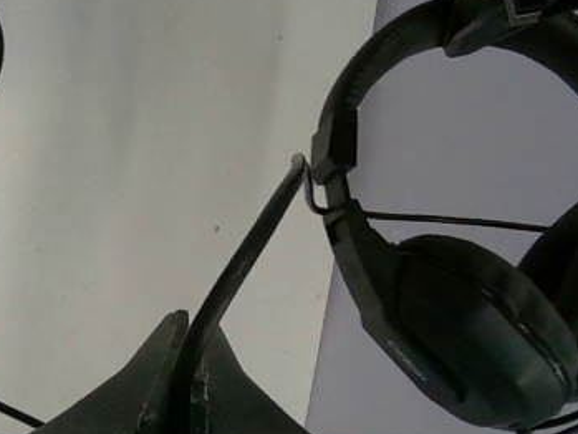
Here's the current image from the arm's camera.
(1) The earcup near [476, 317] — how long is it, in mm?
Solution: approximately 86 mm
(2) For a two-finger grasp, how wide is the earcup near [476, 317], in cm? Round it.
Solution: approximately 5 cm
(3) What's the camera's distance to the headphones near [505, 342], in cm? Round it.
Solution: approximately 24 cm
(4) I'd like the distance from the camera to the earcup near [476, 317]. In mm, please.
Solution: approximately 243 mm
